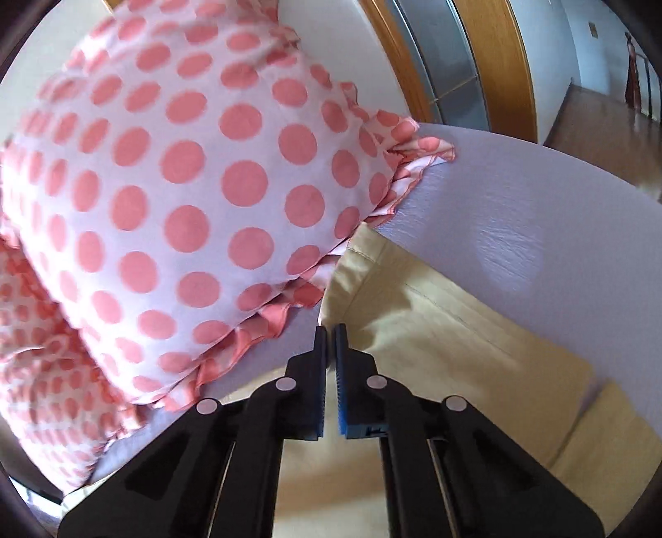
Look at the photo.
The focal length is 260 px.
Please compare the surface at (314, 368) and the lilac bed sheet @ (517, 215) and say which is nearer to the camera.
The surface at (314, 368)

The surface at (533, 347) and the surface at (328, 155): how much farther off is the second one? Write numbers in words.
Seven centimetres

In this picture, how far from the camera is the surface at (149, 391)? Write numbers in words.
Sixteen centimetres

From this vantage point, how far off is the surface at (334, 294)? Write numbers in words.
Fourteen centimetres

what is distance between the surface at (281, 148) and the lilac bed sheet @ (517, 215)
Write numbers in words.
Seventeen centimetres

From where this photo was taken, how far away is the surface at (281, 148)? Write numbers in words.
Fifteen centimetres

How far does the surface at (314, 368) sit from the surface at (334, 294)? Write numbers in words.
Six centimetres

